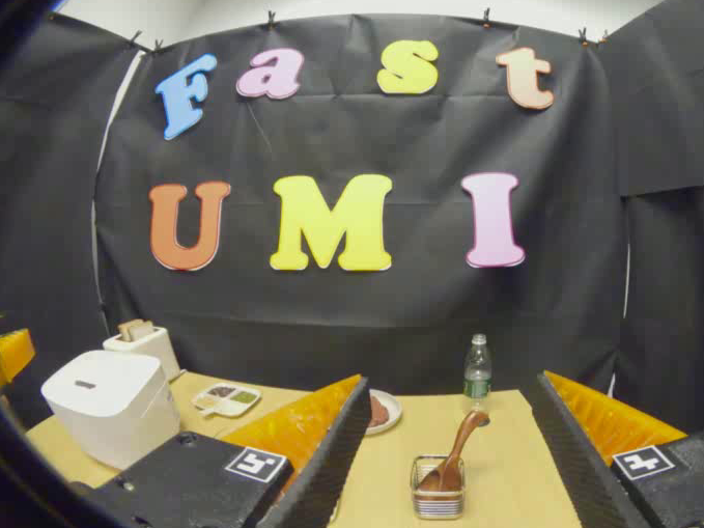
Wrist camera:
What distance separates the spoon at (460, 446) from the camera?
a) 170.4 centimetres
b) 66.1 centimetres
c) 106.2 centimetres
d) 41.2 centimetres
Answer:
d)
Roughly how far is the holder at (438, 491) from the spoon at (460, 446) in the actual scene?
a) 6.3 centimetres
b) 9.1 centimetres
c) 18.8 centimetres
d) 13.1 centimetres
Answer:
b)
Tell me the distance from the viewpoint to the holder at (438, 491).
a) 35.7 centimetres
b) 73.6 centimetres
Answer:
a)
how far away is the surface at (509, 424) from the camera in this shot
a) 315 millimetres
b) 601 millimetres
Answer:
b)
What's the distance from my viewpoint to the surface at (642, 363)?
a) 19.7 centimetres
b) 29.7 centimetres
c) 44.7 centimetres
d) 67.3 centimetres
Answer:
d)
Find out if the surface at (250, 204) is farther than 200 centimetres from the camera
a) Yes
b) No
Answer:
b)
